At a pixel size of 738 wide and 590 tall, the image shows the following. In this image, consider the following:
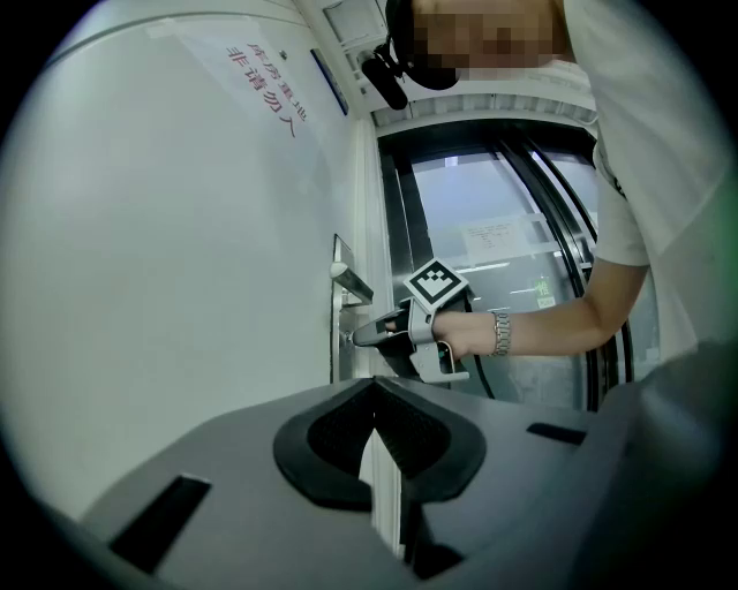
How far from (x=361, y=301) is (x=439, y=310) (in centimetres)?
13.8

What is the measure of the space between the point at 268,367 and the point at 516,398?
88.2 centimetres

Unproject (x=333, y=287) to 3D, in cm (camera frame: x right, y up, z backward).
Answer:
(-6.3, 1.1, -30.3)

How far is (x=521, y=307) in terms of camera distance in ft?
2.00

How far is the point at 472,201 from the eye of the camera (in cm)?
80.9

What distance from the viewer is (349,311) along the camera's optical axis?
32.9 cm

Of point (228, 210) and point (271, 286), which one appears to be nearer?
point (228, 210)

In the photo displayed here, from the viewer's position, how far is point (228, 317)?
0.399 ft

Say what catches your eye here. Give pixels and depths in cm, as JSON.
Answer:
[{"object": "handle", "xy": [353, 282], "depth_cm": 22.7}, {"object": "watch", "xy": [498, 331], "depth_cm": 19.0}]

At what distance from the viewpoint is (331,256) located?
0.31m

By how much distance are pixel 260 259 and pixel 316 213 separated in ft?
0.51

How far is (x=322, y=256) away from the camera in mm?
282

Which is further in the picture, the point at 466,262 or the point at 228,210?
the point at 466,262

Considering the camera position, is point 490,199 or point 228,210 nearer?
point 228,210

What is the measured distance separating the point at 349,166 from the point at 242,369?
574mm

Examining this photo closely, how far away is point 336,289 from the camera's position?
0.997 ft

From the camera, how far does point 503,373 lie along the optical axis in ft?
1.90

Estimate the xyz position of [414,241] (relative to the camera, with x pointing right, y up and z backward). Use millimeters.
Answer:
(229, 266, -846)
